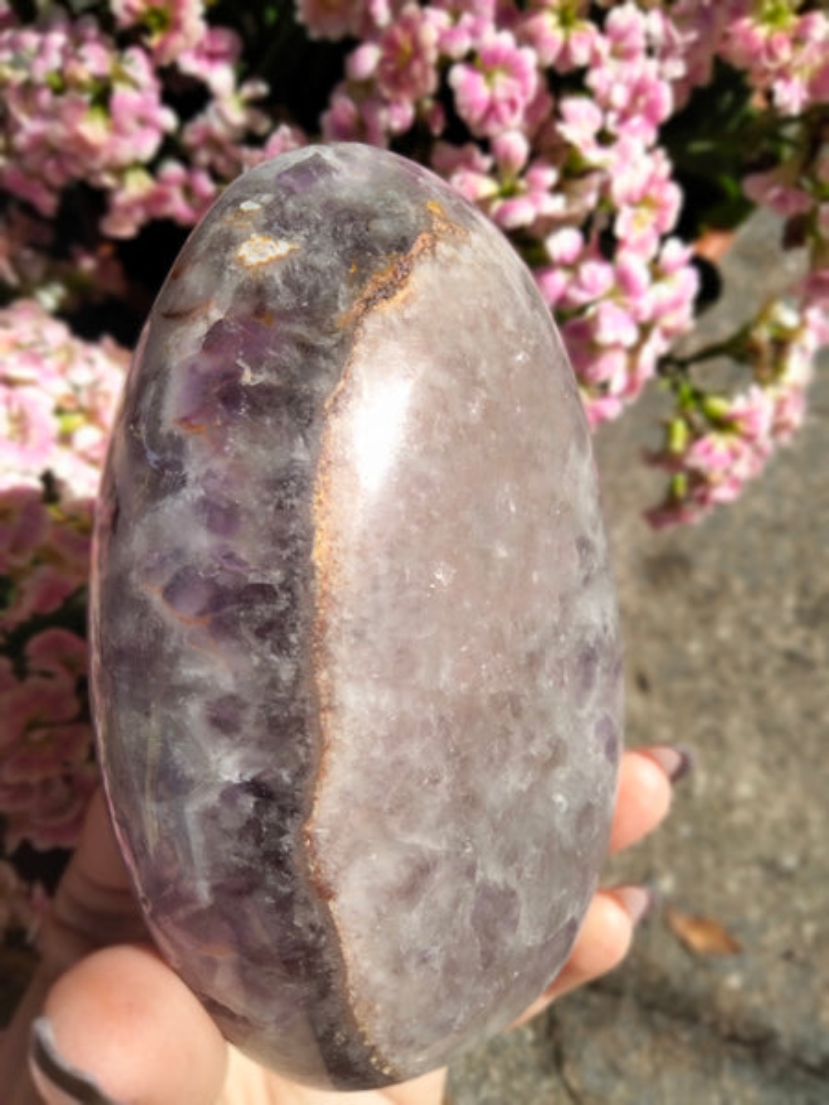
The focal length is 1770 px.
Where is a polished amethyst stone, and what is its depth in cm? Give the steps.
Pixel: (358, 625)
Edge pixels: (336, 146), (373, 1081)
Size in pixels = √((373 − 336)² + (1081 − 146)²) = 936 px
Physical size ≈ 12.0 cm
Depth = focal length × physical size / size in pixels = 1770 × 12.0 / 936 = 22.7 cm
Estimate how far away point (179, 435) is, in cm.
22.1
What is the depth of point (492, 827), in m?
0.239
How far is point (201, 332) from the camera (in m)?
0.223
